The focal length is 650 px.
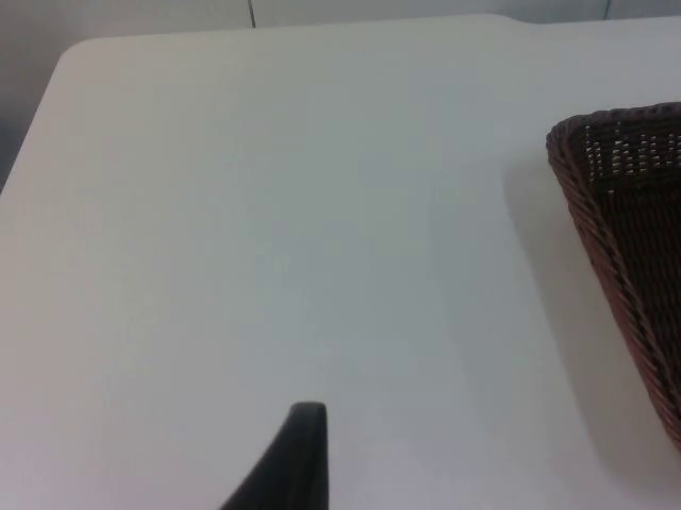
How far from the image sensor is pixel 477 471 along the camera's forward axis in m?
0.402

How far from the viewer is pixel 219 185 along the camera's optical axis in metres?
0.576

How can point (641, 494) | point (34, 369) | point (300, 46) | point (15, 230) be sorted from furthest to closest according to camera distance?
point (300, 46)
point (15, 230)
point (34, 369)
point (641, 494)

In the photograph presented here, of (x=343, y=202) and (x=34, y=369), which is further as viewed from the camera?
(x=343, y=202)

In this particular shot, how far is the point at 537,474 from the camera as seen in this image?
1.310ft

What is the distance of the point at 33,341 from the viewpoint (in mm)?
477

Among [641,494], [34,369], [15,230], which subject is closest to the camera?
[641,494]

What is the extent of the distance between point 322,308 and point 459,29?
403 mm

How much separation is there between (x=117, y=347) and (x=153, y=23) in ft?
1.375

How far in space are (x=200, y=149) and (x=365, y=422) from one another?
0.316 m

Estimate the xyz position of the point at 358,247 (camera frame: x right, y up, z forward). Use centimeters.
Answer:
(1.1, 1.6, 52.3)

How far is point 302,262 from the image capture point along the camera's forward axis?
51.5 centimetres

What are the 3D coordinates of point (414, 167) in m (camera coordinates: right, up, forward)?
(0.062, 0.089, 0.581)

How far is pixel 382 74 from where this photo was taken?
67.4 centimetres

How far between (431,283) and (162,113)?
332 mm

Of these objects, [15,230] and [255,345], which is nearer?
[255,345]

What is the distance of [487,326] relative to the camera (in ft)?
1.537

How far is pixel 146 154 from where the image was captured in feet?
1.992

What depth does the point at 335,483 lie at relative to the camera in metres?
0.401

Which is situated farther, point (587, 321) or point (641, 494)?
point (587, 321)

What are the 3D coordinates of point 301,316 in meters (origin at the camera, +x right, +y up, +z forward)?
(-0.032, -0.037, 0.482)

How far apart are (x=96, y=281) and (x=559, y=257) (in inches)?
14.16

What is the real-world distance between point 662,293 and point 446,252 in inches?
6.15
